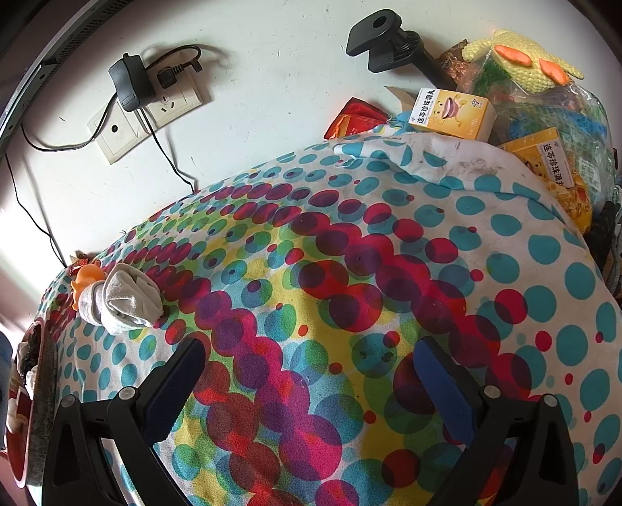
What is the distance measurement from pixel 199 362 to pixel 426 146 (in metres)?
0.236

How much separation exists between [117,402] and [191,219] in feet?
0.873

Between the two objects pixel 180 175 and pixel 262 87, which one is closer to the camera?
pixel 262 87

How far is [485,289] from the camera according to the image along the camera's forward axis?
0.121 meters

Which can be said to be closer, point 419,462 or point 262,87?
point 419,462

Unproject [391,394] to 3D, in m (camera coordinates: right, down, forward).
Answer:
(0.039, 0.067, 0.101)

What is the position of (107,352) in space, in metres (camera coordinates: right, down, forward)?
(-0.210, 0.098, 0.176)

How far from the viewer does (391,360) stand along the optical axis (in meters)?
0.114

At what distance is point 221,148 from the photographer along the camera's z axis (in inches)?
12.29

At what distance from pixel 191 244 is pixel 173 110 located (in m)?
0.187

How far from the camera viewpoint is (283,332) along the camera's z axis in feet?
0.472

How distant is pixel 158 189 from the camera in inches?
12.87

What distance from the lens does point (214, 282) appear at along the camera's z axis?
7.68 inches

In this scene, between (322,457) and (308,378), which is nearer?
(322,457)

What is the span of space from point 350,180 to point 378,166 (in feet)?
0.113

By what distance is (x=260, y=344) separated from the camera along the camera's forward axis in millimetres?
143

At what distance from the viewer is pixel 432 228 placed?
0.542 ft
